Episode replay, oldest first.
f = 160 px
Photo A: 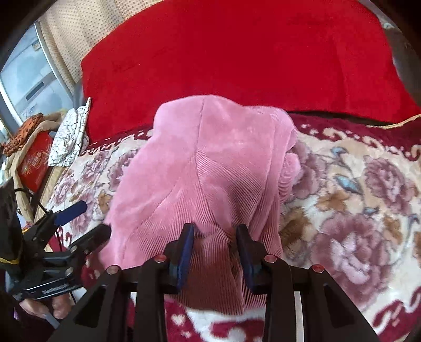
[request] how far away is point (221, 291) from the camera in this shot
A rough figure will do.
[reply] 9 cm
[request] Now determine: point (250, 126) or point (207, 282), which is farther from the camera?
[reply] Point (250, 126)
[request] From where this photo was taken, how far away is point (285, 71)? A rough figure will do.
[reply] 30 cm
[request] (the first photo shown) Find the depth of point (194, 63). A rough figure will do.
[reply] 37 cm
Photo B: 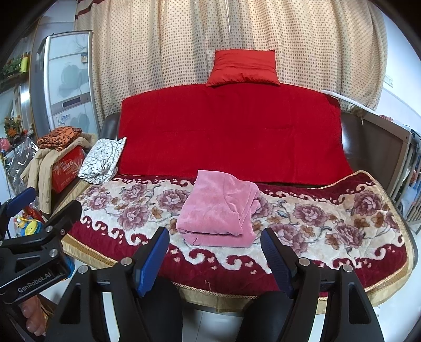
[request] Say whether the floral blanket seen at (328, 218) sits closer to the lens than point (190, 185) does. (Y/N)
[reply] Y
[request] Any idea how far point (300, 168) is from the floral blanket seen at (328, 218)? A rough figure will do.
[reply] 28 cm
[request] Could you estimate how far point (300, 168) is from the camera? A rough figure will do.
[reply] 66 cm
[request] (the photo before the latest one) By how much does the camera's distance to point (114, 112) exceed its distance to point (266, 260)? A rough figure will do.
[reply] 43 cm
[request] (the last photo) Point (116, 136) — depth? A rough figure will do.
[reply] 103 cm
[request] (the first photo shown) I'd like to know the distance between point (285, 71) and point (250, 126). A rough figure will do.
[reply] 29 cm
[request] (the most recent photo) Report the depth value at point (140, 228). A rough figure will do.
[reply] 47 cm
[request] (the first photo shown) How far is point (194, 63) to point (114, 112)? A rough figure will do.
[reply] 36 cm
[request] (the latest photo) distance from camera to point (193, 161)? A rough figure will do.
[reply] 79 cm
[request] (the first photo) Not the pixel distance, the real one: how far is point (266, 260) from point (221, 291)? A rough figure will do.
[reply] 4 cm
